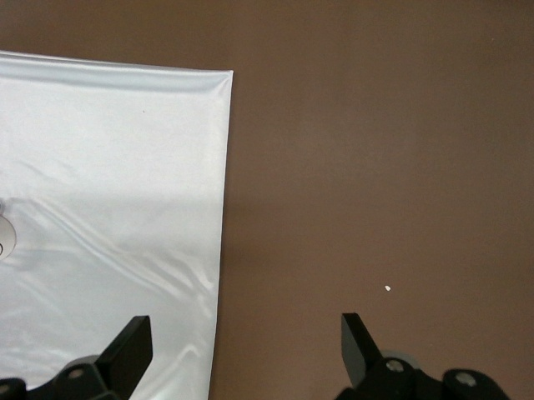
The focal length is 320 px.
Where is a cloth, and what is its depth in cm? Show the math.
Pixel: (113, 147)
Opposite edges: (11, 222), (220, 235)
Span in the image = sqrt((220 - 11)^2 + (235 - 222)^2) = 209 px
Physical span: about 36.1 cm
Distance from the camera = focal length * physical span / span in the image = 320 * 36.1 / 209 = 55.3 cm
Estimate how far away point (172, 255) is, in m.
0.55
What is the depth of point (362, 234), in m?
0.56
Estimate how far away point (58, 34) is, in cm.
52.1
